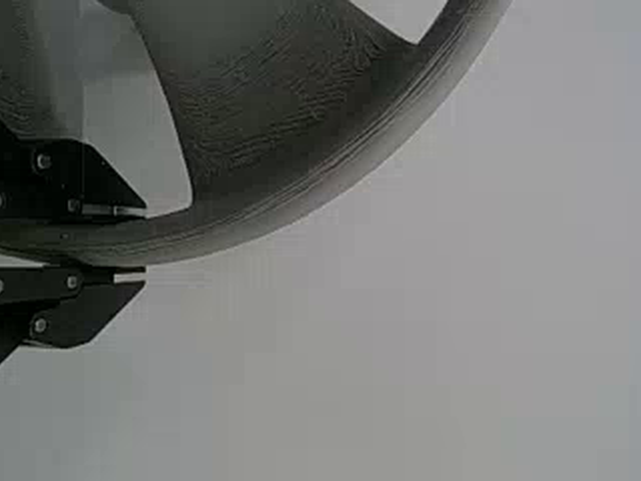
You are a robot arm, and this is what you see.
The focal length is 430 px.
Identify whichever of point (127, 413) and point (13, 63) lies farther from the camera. point (127, 413)
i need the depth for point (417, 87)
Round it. 10 centimetres
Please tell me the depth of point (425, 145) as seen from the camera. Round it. 23 centimetres
